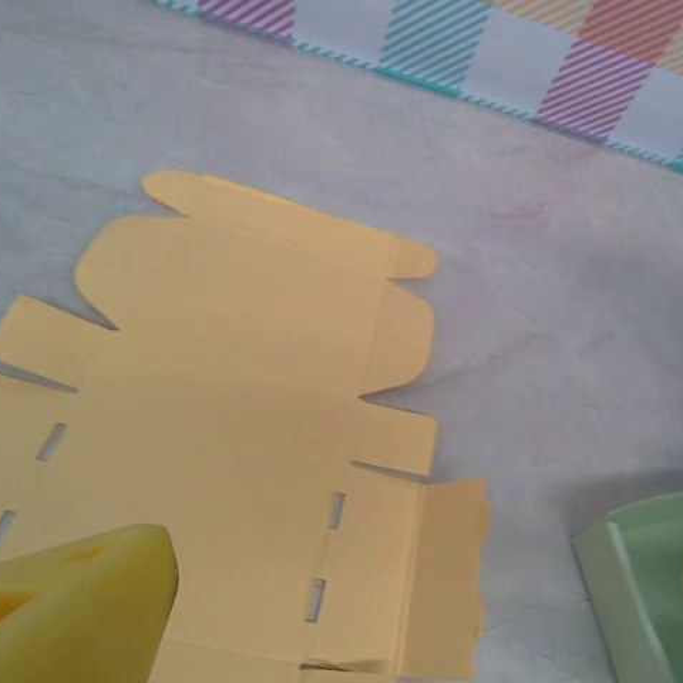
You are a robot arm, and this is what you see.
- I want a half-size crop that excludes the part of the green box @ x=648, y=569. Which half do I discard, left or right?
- Right
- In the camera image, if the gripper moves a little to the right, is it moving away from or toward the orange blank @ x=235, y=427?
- Away from
